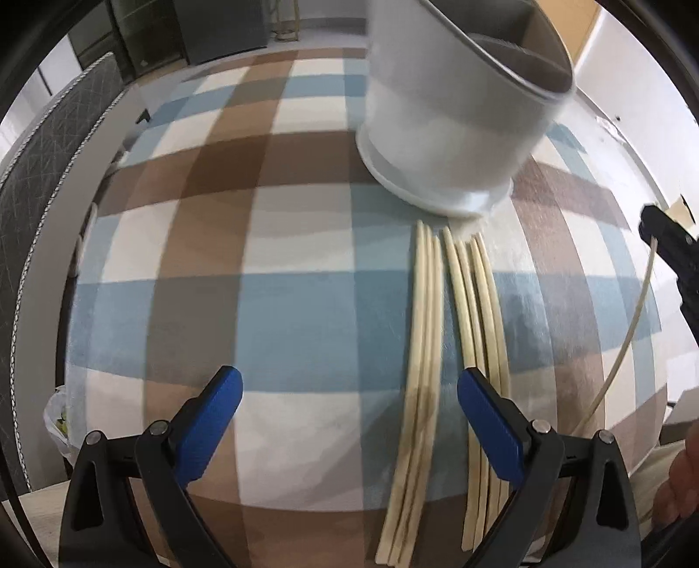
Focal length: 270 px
Prompt: I need to know if pixel column 153, row 417 is closer than 27 cm to the camera. Yes or no?
Response: yes

Prompt: For pixel column 409, row 247 and pixel column 393, row 134, which is farther from the camera?
Response: pixel column 409, row 247

Prompt: farther from camera: pixel column 470, row 393 than pixel column 203, row 207? Yes or no?
Response: no

Prompt: From pixel column 153, row 417, how far is pixel column 327, row 349?
Response: around 11.0 cm

